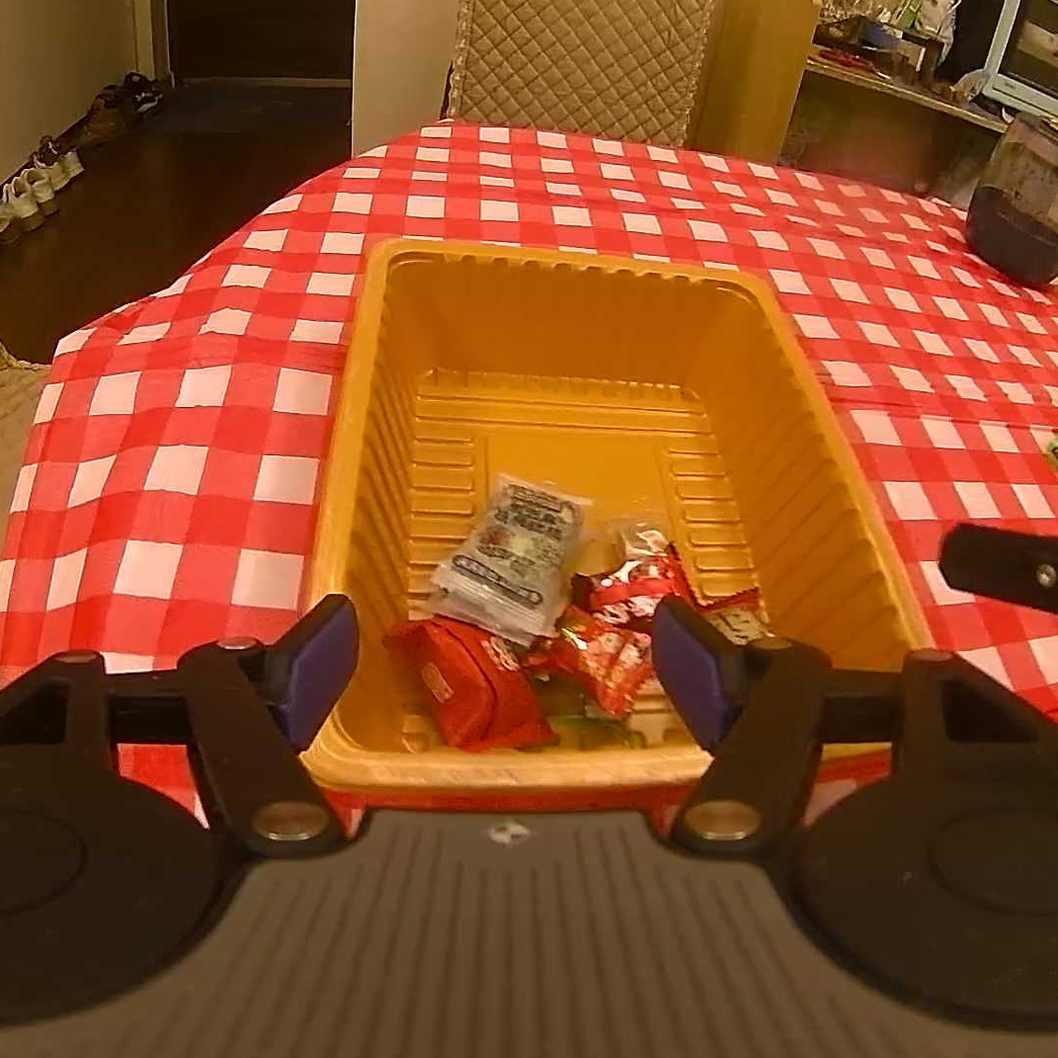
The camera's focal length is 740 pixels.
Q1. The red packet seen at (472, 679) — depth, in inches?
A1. 10 inches.

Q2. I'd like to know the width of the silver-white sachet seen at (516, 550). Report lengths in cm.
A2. 4 centimeters.

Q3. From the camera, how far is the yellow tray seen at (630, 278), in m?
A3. 0.38 meters.

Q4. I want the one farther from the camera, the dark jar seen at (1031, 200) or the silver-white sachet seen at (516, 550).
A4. The dark jar.

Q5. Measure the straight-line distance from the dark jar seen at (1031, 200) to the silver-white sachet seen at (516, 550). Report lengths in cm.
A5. 65 centimeters.

